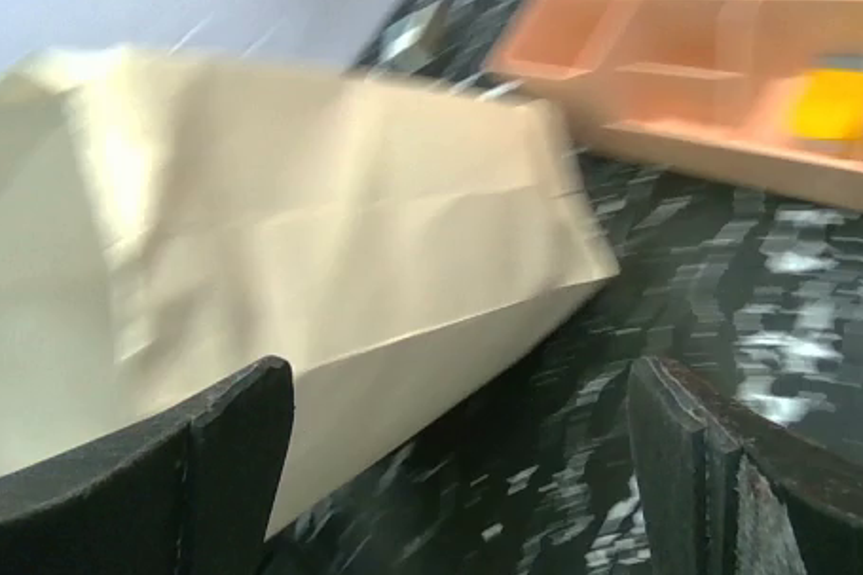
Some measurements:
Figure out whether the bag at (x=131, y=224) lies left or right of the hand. left
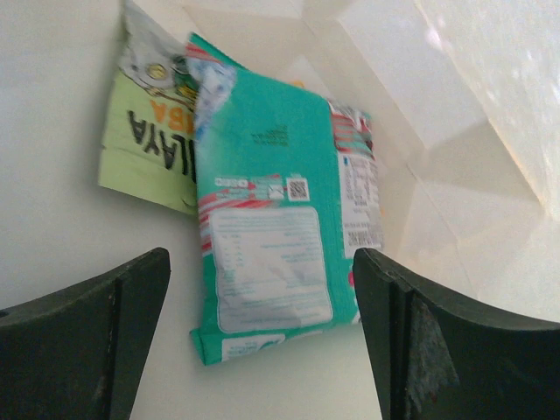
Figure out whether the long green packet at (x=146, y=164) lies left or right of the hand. left
